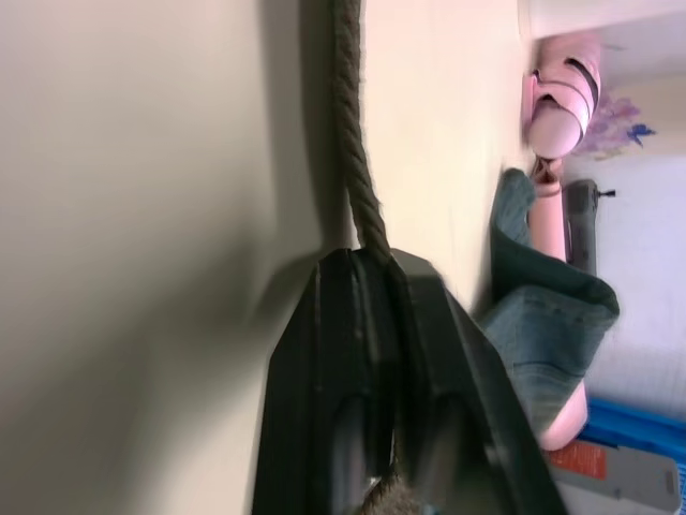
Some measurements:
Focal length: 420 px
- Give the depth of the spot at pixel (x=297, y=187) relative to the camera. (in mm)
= 88
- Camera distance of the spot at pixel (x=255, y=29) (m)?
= 0.076
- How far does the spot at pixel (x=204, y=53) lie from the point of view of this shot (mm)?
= 67
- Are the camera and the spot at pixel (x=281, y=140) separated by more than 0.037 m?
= Yes
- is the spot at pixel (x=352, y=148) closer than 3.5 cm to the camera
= No
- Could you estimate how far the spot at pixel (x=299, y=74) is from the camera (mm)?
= 84
